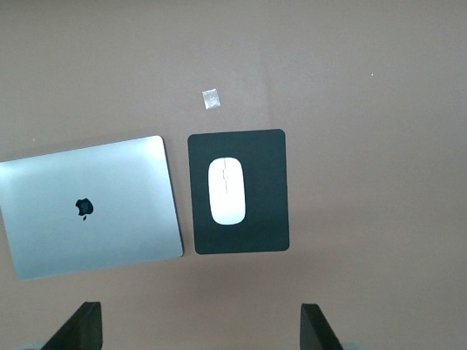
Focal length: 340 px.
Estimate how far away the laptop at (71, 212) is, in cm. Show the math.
Actual size: about 30.7 cm
Edge pixels: (4, 224), (172, 195)
Apparent size = sqrt((172 - 4)^2 + (224 - 195)^2) = 170 px
Depth = focal length * actual size / apparent size = 340 * 30.7 / 170 = 61.4 cm
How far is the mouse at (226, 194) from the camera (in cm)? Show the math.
Actual size: about 11.6 cm
Edge pixels: (223, 158), (229, 224)
Apparent size = sqrt((229 - 223)^2 + (224 - 158)^2) = 66 px
Depth = focal length * actual size / apparent size = 340 * 11.6 / 66 = 59.8 cm
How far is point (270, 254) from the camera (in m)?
0.590
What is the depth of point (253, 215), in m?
0.583
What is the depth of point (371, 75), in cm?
55.0
